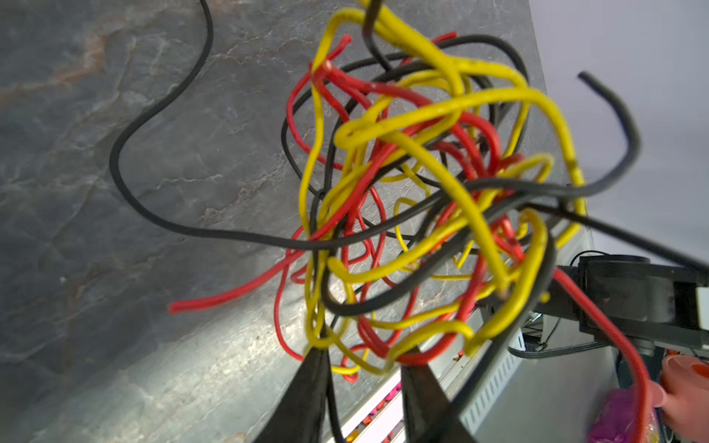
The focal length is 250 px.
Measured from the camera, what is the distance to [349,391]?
0.663ft

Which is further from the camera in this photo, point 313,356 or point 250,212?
point 250,212

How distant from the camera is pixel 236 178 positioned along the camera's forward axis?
6.57 inches

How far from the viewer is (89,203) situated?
129mm

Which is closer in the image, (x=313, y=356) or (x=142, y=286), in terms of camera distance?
(x=313, y=356)

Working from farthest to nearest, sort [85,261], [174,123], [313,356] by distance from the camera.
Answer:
[174,123] > [85,261] > [313,356]

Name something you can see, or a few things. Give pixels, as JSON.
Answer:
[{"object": "cables", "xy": [421, 192]}]

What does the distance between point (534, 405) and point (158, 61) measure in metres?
0.55

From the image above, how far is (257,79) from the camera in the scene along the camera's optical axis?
0.18m

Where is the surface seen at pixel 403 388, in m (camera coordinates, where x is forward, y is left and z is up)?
(0.085, -0.015, -0.055)

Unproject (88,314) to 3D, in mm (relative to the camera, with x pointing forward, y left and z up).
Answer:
(126, 137, -46)

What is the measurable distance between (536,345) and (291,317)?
0.38m

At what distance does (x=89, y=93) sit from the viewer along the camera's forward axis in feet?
0.43

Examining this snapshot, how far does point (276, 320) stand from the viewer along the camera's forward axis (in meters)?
0.17

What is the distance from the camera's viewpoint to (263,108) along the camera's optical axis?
179mm

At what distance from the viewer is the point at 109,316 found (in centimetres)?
13.0

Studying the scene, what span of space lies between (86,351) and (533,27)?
674 mm

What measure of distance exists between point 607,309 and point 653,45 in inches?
16.45
